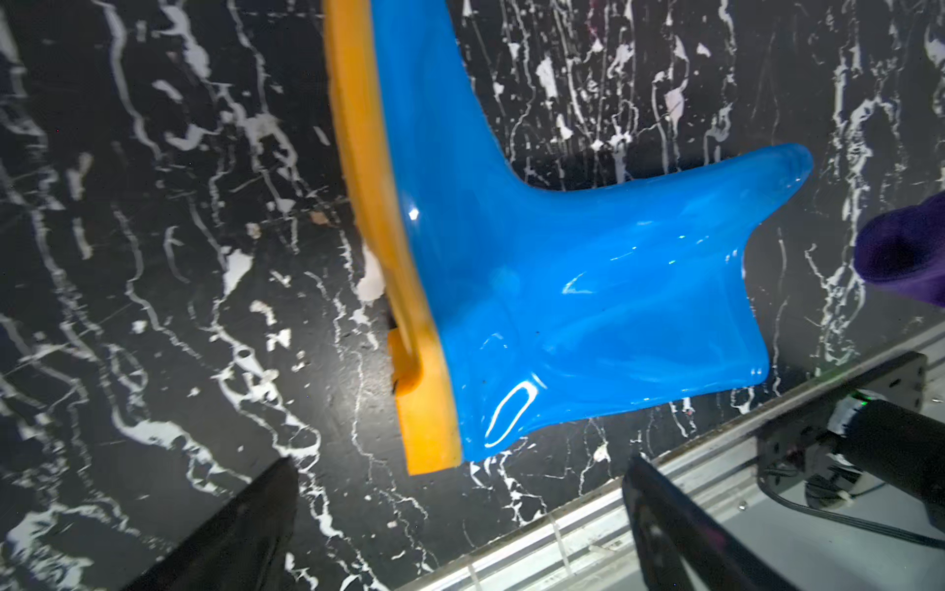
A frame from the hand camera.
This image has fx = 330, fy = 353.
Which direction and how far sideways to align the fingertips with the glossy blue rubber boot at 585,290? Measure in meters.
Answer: Right by 0.080 m.
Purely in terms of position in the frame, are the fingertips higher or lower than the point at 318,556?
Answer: Higher.
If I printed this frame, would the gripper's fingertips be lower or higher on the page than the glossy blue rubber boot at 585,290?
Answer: Lower.
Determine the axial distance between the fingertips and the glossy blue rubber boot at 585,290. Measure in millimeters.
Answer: 127 mm.
